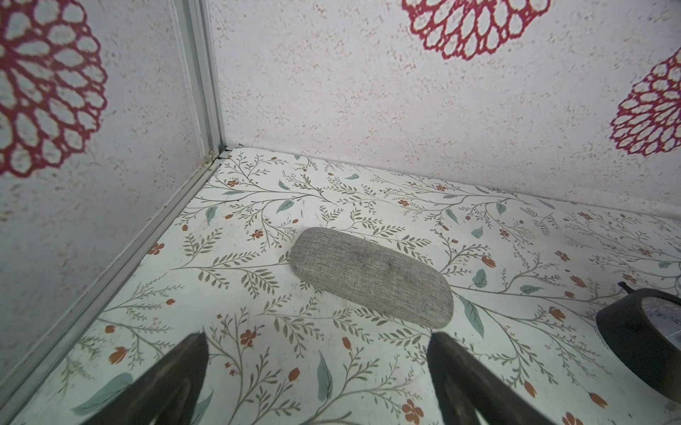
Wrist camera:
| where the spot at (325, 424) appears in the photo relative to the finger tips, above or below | Below |
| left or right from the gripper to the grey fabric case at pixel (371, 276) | Right |
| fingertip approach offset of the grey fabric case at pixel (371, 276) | 106 mm |
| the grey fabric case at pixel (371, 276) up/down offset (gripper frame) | Down by 60 mm |
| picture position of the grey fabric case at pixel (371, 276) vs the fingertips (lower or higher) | Higher |
